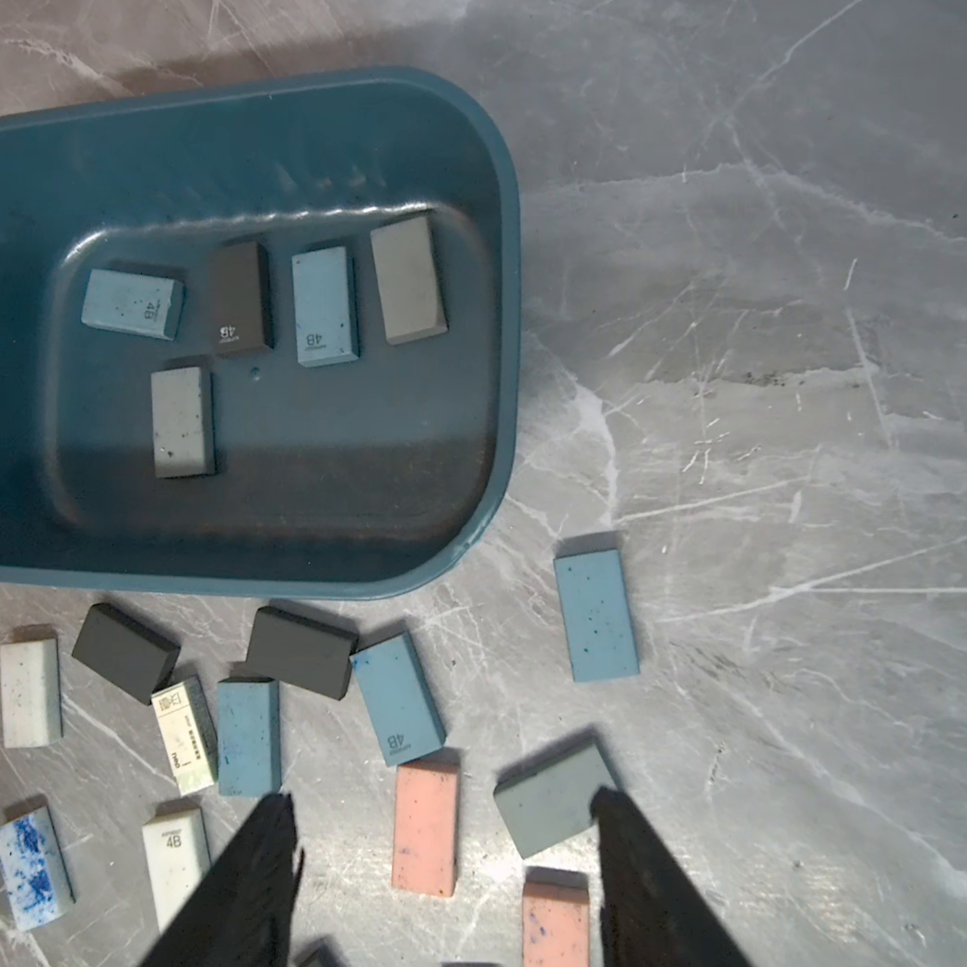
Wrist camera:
**A scanner reads this picture one horizontal line at a time, beginning with the bottom line. Which of the pale gray eraser at pixel <180, 385> or the pink eraser at pixel <425, 819> does it reach first?**
The pink eraser.

**Taking error as where the robot ended minus where it should be, in image x increasing rightward: if it should be at the pale gray eraser at pixel <180, 385> but ended at the pink eraser at pixel <425, 819>, is the error negative or positive?**
Positive.

**Scanning the image right to left, which of the pale gray eraser at pixel <180, 385> or the pink eraser at pixel <425, 819> would the arm reach last?**
The pale gray eraser.

